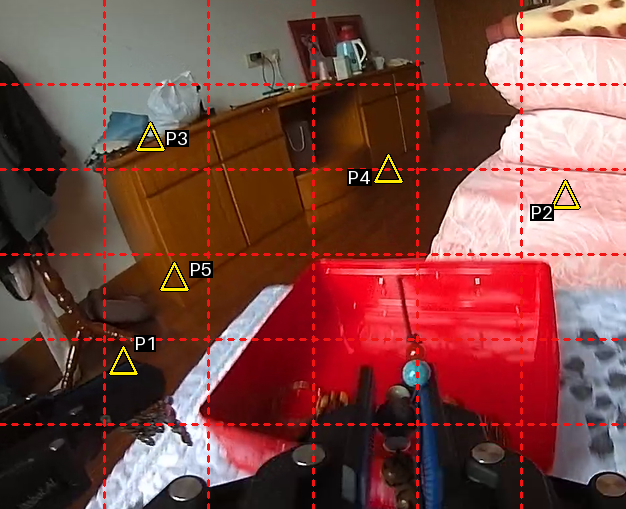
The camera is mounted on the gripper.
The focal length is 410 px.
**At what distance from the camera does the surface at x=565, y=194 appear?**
Approximately 2.3 ft

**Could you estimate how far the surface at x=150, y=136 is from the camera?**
Approximately 5.3 ft

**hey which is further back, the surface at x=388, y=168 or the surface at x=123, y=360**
The surface at x=388, y=168

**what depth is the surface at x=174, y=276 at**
Approximately 5.4 ft

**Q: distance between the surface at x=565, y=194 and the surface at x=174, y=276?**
Approximately 4.8 ft

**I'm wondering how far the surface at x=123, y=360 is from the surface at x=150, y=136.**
Approximately 3.0 ft

